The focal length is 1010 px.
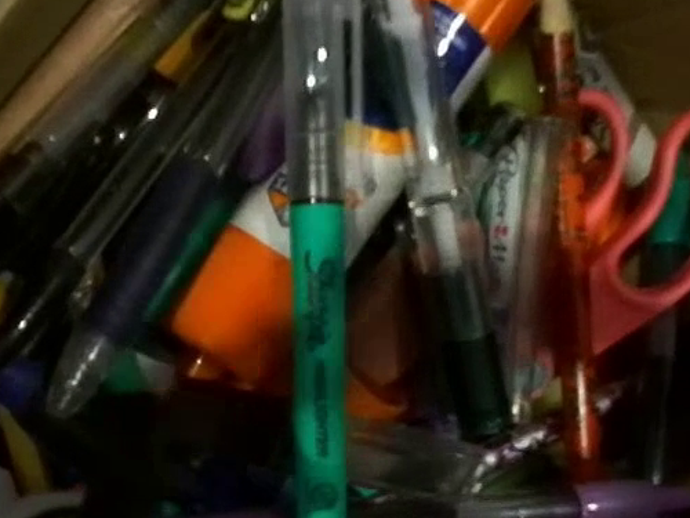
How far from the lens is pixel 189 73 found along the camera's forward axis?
19.9 centimetres

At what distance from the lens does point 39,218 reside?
0.582 ft

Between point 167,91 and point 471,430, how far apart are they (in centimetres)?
9.3

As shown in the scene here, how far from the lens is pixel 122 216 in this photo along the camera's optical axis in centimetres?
18.8

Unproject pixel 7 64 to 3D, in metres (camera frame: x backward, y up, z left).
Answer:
(-0.173, 0.034, 0.059)

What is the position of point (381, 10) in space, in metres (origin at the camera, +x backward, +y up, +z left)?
(-0.199, 0.048, -0.007)

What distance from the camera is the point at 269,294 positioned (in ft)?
0.654

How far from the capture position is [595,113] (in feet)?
0.781

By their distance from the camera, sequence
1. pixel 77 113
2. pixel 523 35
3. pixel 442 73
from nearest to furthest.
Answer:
1. pixel 77 113
2. pixel 442 73
3. pixel 523 35

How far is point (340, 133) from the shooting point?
194 millimetres

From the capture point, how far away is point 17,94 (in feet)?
0.618

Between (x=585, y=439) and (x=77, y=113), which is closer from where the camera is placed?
(x=77, y=113)

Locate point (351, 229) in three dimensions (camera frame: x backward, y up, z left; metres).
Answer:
(-0.205, 0.006, -0.001)

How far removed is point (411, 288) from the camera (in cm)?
21.4

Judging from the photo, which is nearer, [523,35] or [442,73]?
[442,73]

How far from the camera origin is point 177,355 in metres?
0.200

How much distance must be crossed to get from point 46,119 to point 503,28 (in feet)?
0.316

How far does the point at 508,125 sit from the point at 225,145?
0.062m

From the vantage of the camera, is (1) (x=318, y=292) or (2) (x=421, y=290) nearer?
(1) (x=318, y=292)

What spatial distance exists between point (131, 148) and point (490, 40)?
3.07 inches

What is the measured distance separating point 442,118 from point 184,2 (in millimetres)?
55

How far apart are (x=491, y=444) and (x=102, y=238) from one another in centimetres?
9.4

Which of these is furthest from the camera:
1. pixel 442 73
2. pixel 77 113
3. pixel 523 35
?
pixel 523 35
